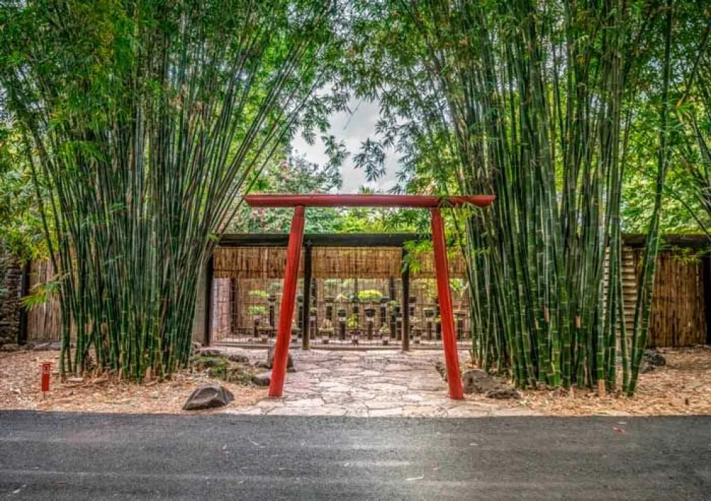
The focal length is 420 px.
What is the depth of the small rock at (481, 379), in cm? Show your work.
Endpoints: (462, 381), (499, 381)
True size ≈ 26.9 cm
Size in pixels = 499 − 462 = 37 px
Depth = focal length × true size / size in pixels = 420 × 26.9 / 37 = 305.4 cm
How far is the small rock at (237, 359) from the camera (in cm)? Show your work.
Endpoints: (226, 356), (249, 360)
True size ≈ 24.2 cm
Size in pixels = √((249 − 226)² + (360 − 356)²) = 23 px
Depth = focal length × true size / size in pixels = 420 × 24.2 / 23 = 441.9 cm
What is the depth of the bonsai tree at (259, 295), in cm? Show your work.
Endpoints: (247, 293), (269, 295)
True size ≈ 31.1 cm
Size in pixels = √((269 − 247)² + (295 − 293)²) = 22 px
Depth = focal length × true size / size in pixels = 420 × 31.1 / 22 = 593.7 cm
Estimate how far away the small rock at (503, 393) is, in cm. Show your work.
Endpoints: (485, 394), (520, 394)
True size ≈ 23.8 cm
Size in pixels = 520 − 485 = 35 px
Depth = focal length × true size / size in pixels = 420 × 23.8 / 35 = 285.6 cm
